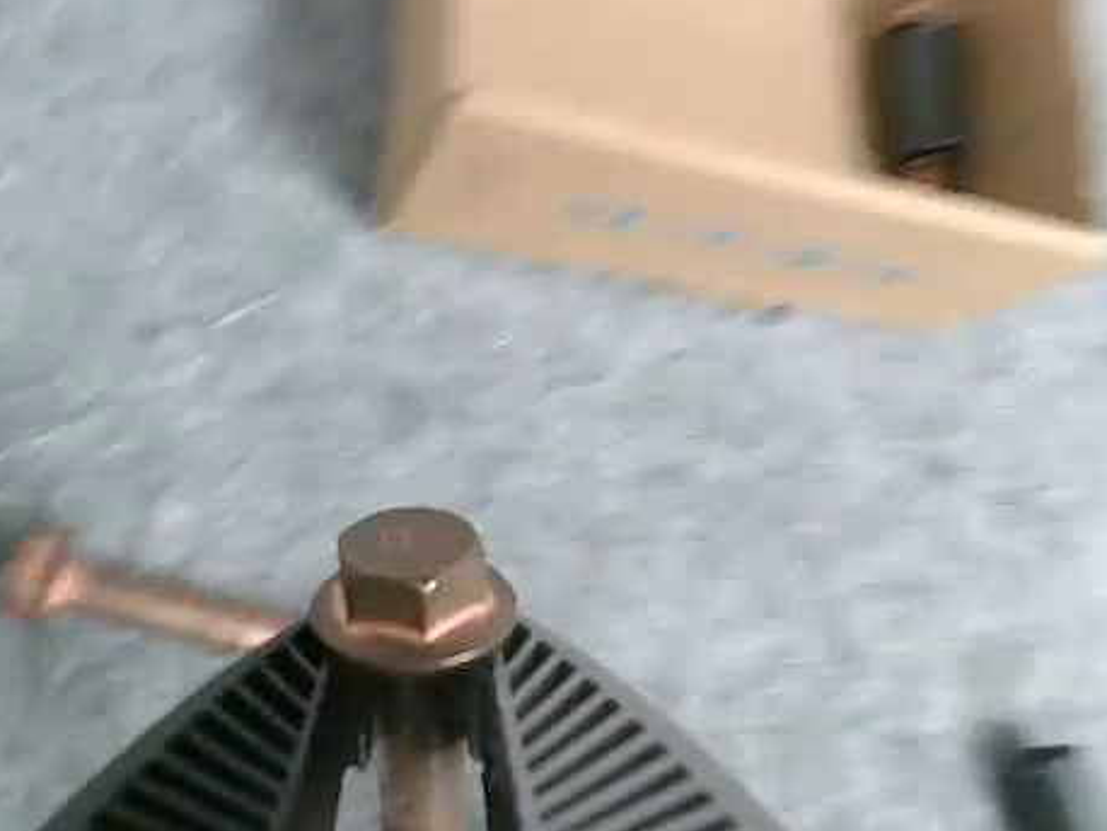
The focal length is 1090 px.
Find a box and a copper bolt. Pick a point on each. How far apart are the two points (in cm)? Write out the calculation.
Box: at (634, 64), depth ≈ 27.1 cm
Copper bolt: at (49, 583), depth ≈ 19.2 cm
Gap across the image ≈ 16.6 cm
Depth gap = 27.1 - 19.2 = 7.9 cm
Distance = sqrt(gap across the image^2 + depth gap^2) = sqrt(16.6^2 + 7.9^2) = 18.4 cm
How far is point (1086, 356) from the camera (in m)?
0.294
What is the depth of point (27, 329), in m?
0.215
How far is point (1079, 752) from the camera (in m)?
0.247
